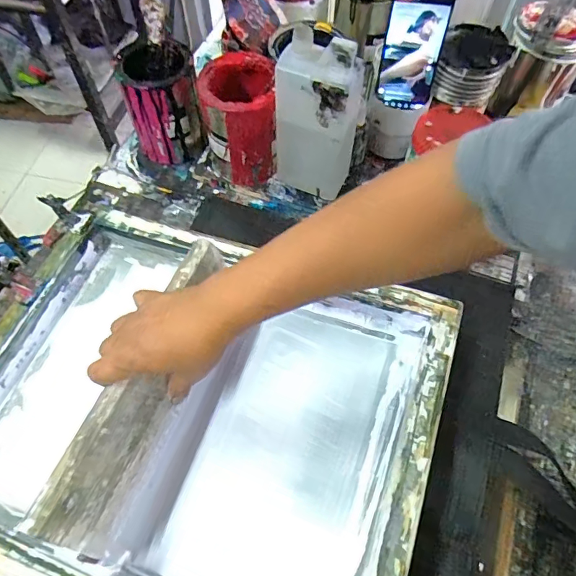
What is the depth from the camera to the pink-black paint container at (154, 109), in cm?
68.0
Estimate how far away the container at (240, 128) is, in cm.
65.3
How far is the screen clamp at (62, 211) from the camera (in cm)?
60.2
